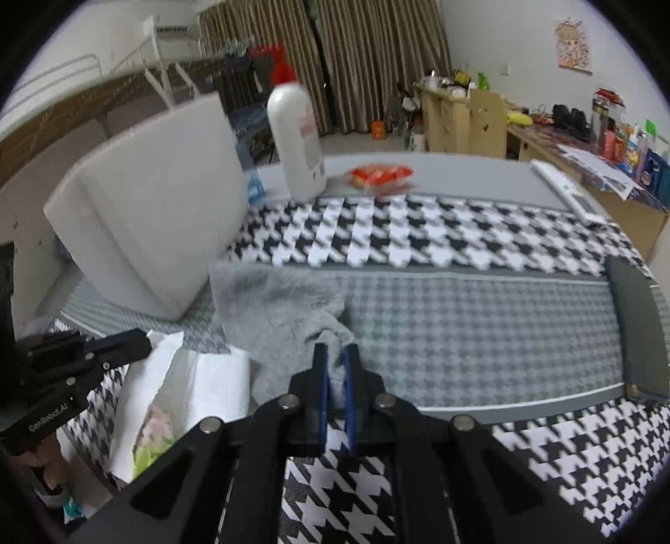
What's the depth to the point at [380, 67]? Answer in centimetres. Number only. 244.1
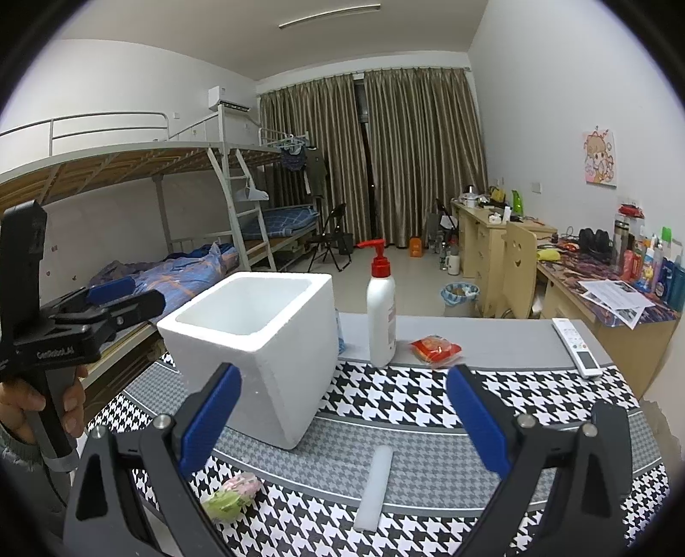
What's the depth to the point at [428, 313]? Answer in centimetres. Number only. 202.6
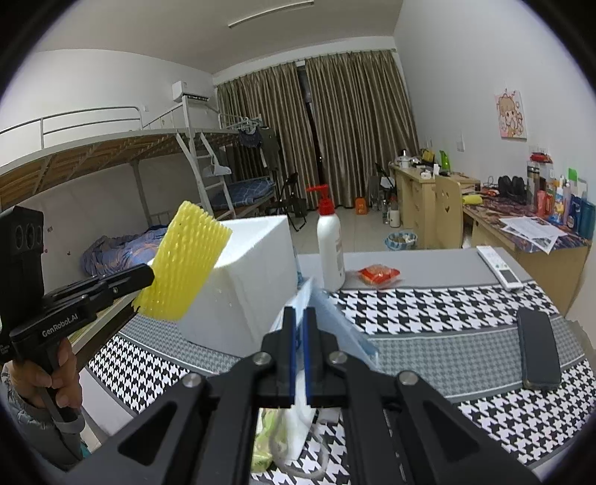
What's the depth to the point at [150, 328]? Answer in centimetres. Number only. 40.1
